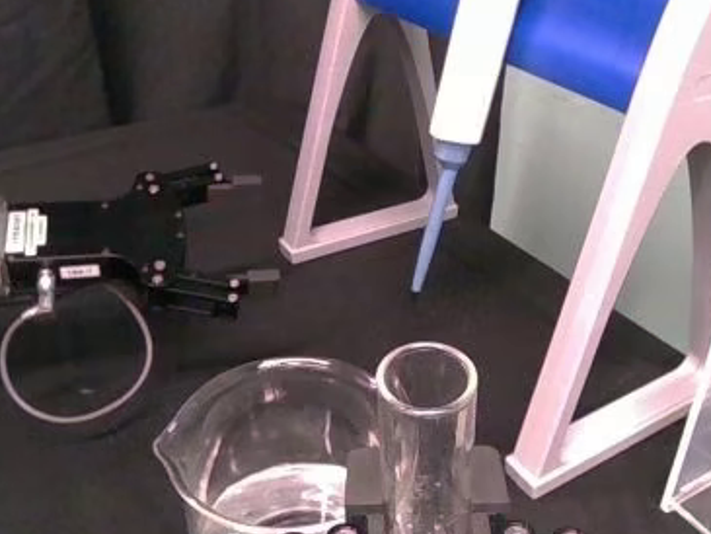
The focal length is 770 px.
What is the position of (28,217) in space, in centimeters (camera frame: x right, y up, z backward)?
(-18.4, 2.8, -43.1)

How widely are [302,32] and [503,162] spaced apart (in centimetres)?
34.6

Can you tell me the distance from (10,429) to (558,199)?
73.7 cm

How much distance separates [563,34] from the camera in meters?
0.382

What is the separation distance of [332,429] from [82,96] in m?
0.585

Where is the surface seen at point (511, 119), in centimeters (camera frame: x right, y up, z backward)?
(20.9, 19.7, -101.8)

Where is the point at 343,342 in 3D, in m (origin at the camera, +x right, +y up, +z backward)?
(-0.008, -0.052, -0.543)

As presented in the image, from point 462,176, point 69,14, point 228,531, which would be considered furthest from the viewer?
point 462,176

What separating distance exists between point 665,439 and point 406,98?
2.011 feet

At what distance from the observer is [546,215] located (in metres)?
1.027

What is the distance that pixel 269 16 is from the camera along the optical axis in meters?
0.859

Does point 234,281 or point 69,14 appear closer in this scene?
point 234,281

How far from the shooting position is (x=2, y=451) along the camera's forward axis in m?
0.448

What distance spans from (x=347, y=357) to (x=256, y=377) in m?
0.202

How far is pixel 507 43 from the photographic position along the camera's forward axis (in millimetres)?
413

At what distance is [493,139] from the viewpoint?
0.995 metres

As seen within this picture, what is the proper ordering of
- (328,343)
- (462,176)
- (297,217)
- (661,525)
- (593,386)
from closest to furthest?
(661,525) < (593,386) < (328,343) < (297,217) < (462,176)

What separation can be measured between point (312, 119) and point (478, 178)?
0.471 metres

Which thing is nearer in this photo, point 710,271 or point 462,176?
point 710,271

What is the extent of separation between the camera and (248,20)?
2.801 ft

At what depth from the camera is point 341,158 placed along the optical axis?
0.773 meters

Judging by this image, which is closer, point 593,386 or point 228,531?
point 228,531

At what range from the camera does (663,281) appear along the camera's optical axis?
896 millimetres
